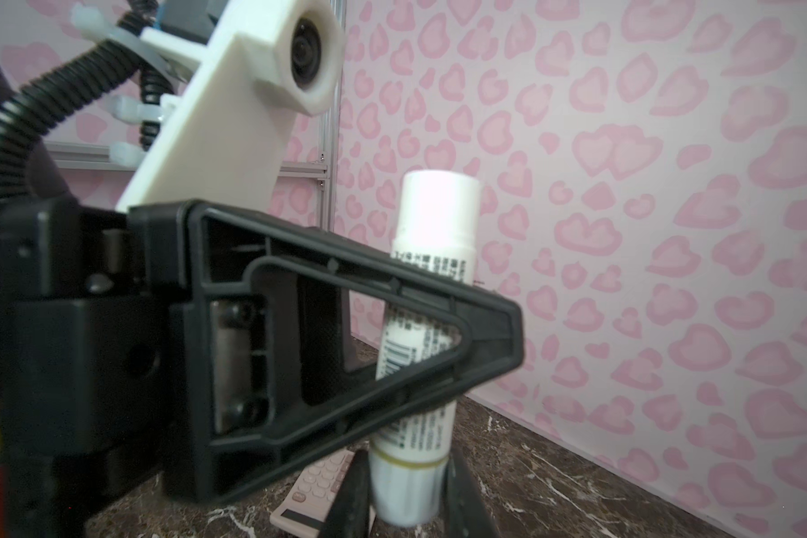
The gap from the gripper tips to the pink calculator is around 39.0 cm.
The distance from the fingertips to the white glue stick is 7.0 cm.
